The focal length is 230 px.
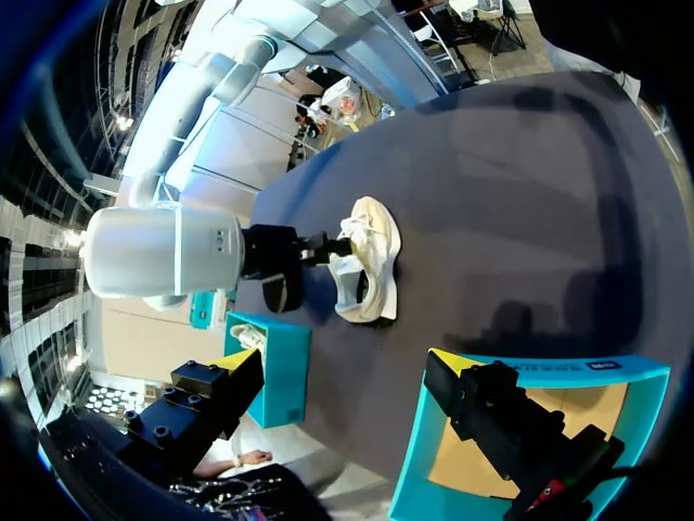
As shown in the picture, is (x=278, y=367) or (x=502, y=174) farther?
(x=278, y=367)

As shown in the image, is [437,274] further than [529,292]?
Yes

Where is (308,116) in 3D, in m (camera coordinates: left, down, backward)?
(0.448, -1.841, -2.374)

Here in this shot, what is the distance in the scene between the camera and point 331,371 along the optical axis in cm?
54.7

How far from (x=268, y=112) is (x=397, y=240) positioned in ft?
9.264

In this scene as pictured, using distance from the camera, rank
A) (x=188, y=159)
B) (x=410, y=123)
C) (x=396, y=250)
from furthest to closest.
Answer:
(x=188, y=159) > (x=410, y=123) > (x=396, y=250)

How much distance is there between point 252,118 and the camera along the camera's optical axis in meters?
2.161

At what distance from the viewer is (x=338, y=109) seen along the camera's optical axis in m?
2.028

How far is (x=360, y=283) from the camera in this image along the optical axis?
48.6 centimetres

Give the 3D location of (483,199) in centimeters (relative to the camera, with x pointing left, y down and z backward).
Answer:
(-26.5, -12.8, -36.9)

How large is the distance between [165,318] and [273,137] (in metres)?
2.424

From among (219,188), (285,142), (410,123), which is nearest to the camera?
(410,123)

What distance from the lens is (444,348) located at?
37.0cm

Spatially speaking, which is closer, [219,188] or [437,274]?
[437,274]

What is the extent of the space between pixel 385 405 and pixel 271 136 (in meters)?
2.887

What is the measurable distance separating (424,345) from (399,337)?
58mm

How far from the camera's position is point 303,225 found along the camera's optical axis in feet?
2.544

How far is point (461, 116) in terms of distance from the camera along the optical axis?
0.418 m

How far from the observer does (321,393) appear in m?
0.552

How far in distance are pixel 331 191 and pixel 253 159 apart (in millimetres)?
2074

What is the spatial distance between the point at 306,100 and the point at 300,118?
0.264 metres

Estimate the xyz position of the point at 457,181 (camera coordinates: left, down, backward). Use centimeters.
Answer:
(-23.3, -17.5, -41.4)

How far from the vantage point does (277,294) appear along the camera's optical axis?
0.294 meters
